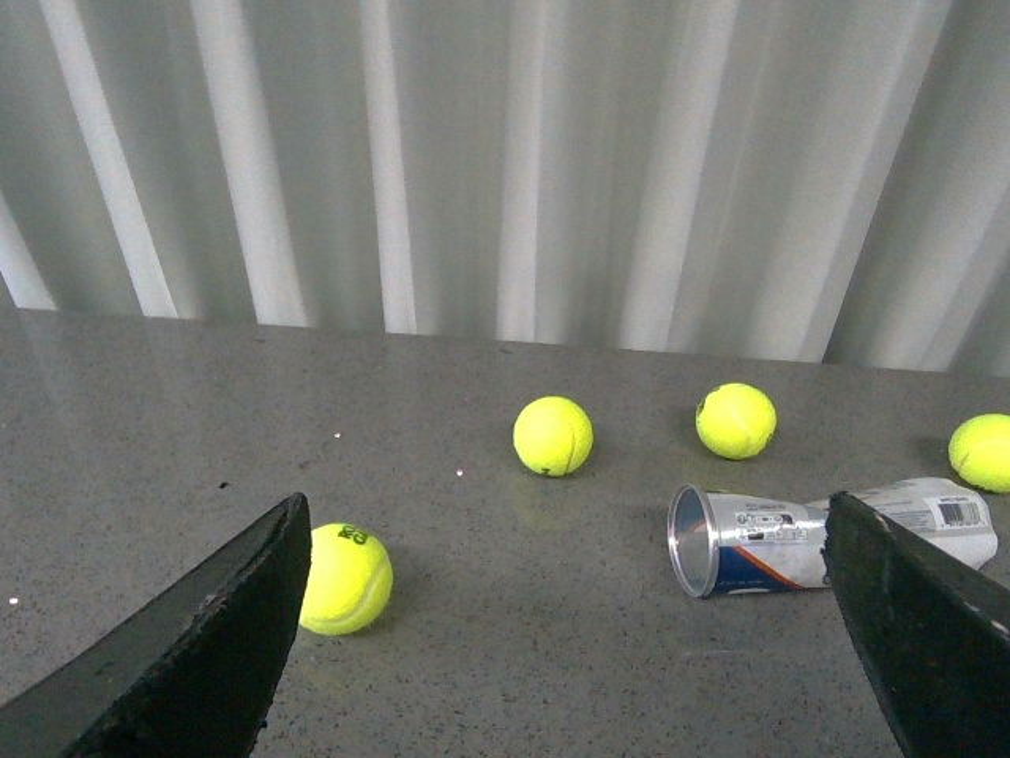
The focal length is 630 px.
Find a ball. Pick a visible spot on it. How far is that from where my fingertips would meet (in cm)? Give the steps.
Where the fingertips would meet: pixel (559, 521), depth ≈ 10.2 cm
Ball: pixel (349, 585), depth ≈ 36.8 cm
Ahead = object depth − fingertip depth = 36.8 − 10.2 = 26.6 cm
Right of the fingertips ≈ -9.9 cm
Down from the fingertips ≈ 9.4 cm
Total distance = √(ahead² + right² + down²) = √(26.6² + (-9.9)² + 9.4²) = 29.9 cm
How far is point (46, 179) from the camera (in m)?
0.698
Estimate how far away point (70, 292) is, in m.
0.778
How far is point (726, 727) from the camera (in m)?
0.358
